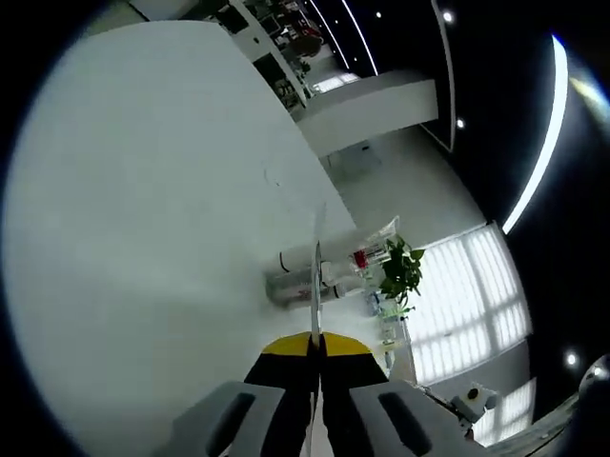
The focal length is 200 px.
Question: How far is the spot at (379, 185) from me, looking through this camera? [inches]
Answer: 113.2

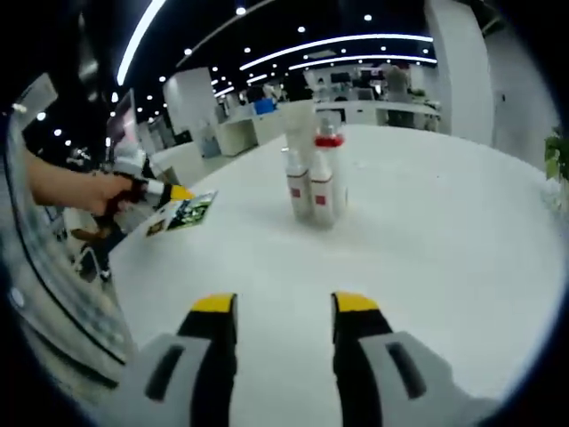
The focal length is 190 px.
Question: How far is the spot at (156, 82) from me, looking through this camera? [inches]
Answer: 118.3

